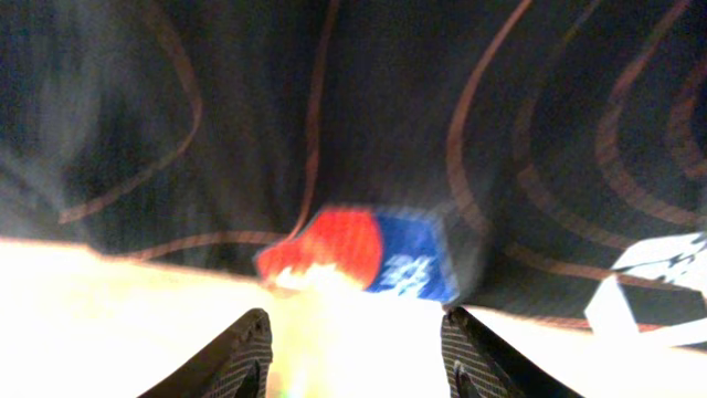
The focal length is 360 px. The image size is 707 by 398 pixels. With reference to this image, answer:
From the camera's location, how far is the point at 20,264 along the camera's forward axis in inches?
4.25

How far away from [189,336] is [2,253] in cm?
5.9

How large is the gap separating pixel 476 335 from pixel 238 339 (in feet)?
0.161

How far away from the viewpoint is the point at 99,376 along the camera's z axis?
163 mm

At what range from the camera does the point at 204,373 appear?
61mm

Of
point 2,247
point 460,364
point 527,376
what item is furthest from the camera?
point 2,247

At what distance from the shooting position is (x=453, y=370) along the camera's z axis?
8.6 centimetres

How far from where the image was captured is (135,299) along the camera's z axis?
0.371 feet

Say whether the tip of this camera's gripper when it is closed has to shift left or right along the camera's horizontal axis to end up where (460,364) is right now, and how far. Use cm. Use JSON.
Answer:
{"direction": "right", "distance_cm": 2.4}

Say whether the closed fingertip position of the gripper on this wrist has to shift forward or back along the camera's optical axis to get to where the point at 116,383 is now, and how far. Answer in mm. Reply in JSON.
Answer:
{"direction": "forward", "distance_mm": 71}

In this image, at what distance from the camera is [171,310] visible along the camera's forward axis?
0.115 meters

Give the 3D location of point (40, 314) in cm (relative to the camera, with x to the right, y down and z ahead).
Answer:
(-11.5, 4.2, 12.9)

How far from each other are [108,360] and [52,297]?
0.047m

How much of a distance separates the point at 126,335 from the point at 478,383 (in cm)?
12.6

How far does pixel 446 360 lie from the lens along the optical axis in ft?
0.303

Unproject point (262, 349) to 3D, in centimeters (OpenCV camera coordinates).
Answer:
(-2.4, 3.8, 9.0)

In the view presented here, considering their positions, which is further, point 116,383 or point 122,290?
point 116,383

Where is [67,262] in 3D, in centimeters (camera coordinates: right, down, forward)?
(-8.5, 1.8, 10.4)

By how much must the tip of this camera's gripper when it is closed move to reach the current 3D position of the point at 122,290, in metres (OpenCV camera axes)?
(-0.072, -0.006, 0.015)

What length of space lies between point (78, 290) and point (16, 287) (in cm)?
2.4

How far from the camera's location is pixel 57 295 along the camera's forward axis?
118mm

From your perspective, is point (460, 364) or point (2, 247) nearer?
point (460, 364)

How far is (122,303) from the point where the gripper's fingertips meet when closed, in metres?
0.078

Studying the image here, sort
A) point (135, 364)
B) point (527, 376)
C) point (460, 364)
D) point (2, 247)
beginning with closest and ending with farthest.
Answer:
point (527, 376) < point (460, 364) < point (2, 247) < point (135, 364)

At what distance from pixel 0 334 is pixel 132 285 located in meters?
0.089

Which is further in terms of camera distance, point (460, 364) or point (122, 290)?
point (122, 290)

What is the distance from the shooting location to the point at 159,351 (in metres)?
0.136
